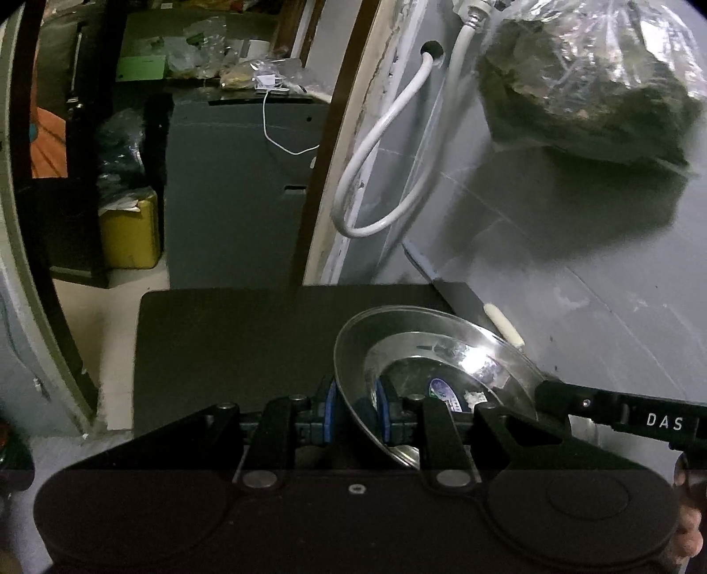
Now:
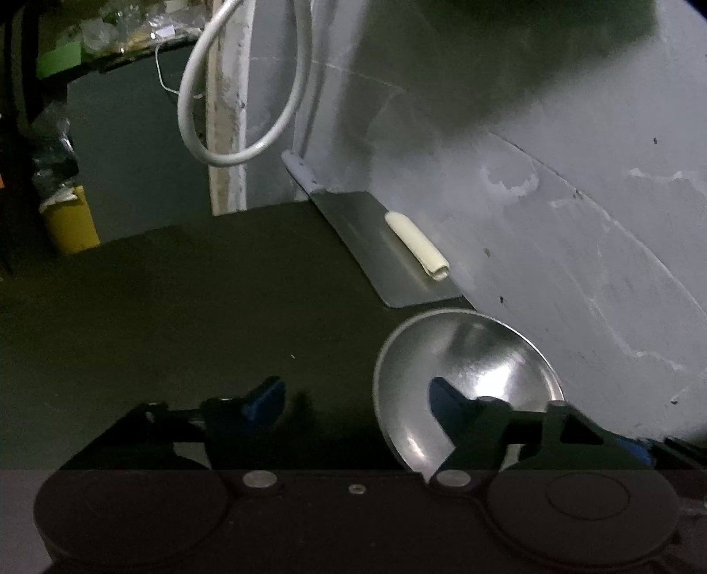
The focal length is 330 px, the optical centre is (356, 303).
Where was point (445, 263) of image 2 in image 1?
[522, 342]
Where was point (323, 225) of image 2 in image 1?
[443, 306]
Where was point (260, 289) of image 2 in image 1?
hidden
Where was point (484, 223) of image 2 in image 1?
[552, 320]
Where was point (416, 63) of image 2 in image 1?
[522, 204]
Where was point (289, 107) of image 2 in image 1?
[408, 200]
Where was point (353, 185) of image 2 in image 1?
[452, 275]
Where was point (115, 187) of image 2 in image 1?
[197, 216]
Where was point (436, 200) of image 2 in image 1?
[521, 301]
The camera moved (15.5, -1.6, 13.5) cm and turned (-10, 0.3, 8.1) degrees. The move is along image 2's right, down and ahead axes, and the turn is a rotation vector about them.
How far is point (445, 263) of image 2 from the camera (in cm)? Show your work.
In image 1: (522, 342)
Lens distortion: too large to triangulate
Estimated depth ≈ 29.6 cm
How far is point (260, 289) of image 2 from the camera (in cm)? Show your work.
In image 1: hidden, so can't triangulate
Estimated depth ≈ 26.3 cm
